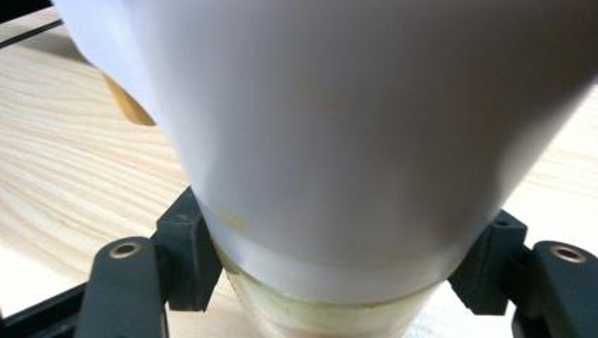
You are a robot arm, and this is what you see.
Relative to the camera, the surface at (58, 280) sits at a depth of 17.1 centimetres.
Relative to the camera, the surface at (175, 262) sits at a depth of 7.3 centimetres.
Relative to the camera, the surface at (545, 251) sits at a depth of 6.4 centimetres.
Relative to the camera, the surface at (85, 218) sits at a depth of 19.4 centimetres.
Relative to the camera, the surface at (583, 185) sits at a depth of 21.9 centimetres.
